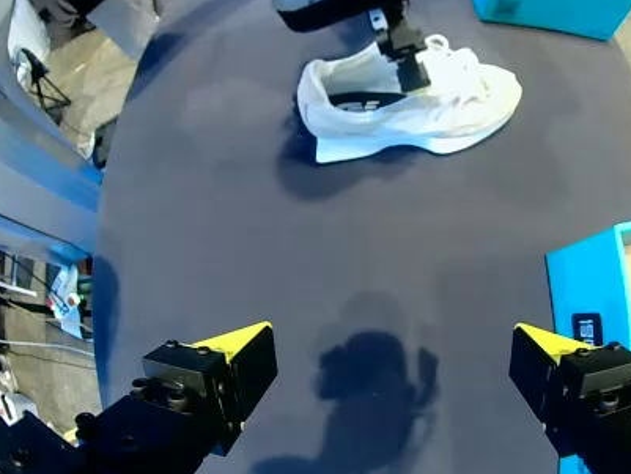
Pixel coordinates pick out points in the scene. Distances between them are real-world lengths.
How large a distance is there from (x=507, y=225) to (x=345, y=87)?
26.0 centimetres

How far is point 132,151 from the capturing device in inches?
18.47

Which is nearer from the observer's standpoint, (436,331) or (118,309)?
(436,331)

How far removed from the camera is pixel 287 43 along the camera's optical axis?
46.6 cm

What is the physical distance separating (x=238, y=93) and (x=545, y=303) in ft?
1.67

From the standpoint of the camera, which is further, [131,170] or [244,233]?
[131,170]

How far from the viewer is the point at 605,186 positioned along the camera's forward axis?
1.088ft

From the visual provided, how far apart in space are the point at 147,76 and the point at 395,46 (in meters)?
0.51

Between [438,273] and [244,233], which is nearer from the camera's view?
[438,273]

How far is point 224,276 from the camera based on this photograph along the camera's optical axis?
0.40 metres

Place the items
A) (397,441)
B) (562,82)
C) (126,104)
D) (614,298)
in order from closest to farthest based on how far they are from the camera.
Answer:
(614,298), (397,441), (562,82), (126,104)

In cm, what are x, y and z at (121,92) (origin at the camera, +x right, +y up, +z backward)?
(-116.1, 76.0, -153.4)

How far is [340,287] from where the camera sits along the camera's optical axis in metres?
0.37

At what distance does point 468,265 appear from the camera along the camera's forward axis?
1.150 feet

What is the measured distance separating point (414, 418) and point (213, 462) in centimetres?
26.8

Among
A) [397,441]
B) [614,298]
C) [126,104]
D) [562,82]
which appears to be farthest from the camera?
[126,104]

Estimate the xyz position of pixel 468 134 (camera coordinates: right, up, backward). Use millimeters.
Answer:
(179, 123, -352)

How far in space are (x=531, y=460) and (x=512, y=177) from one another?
0.38 metres

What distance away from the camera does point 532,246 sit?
339 mm

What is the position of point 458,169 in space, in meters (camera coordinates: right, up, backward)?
(0.175, 0.084, -0.376)

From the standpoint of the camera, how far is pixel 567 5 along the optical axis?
0.33 metres

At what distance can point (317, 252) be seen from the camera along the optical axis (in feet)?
1.26

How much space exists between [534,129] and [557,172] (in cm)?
7.1
